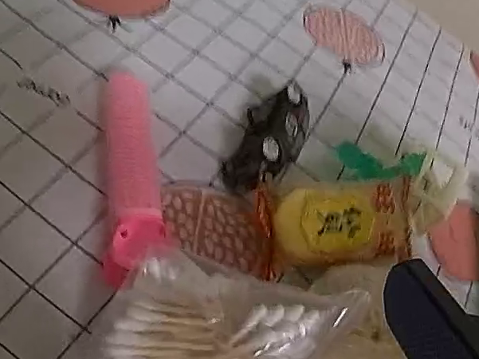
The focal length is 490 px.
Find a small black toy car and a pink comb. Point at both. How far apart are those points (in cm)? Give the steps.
Small black toy car: at (276, 133), depth ≈ 24.7 cm
Pink comb: at (130, 151), depth ≈ 22.5 cm
Difference across the image ≈ 7.3 cm
Depth difference = 24.7 - 22.5 = 2.2 cm
Total distance = √(difference across the image² + depth difference²) = √(7.3² + 2.2²) = 7.6 cm
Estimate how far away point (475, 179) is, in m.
0.314
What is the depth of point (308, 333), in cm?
15.2
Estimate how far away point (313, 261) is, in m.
0.220
